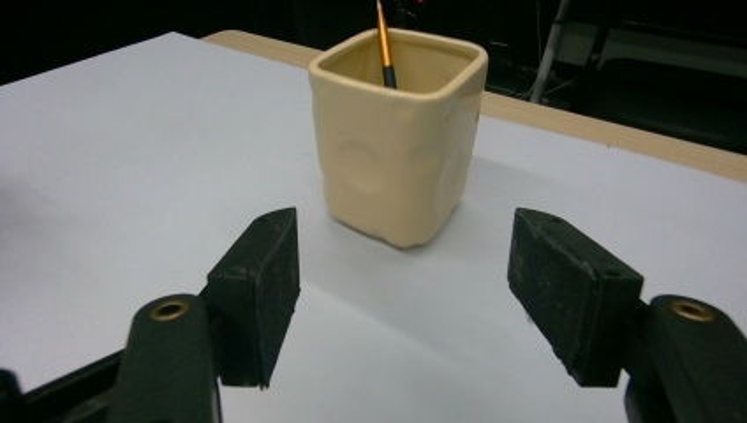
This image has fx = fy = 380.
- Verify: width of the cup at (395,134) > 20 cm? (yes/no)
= No.
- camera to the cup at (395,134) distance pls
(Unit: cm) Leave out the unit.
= 18.9
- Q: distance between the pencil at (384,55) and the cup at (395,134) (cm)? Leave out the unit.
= 7.7
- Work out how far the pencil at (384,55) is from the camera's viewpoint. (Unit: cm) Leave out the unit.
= 23.7
